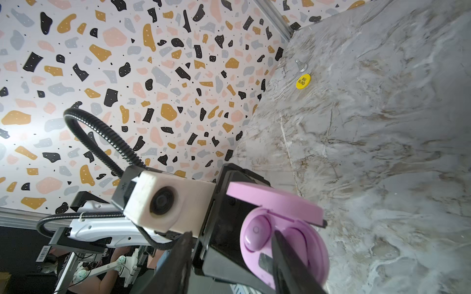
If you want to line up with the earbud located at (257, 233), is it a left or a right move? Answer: Looks like right.
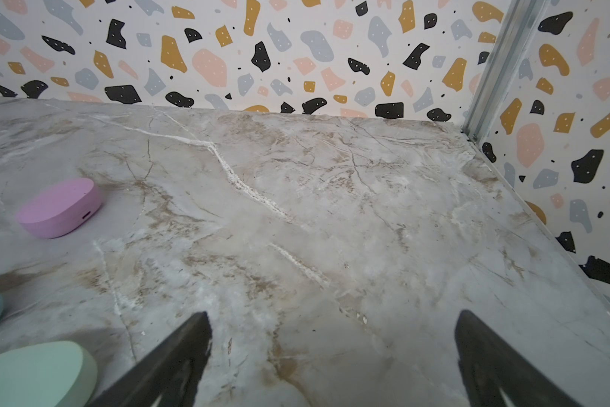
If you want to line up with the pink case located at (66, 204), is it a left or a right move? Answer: Looks like left.
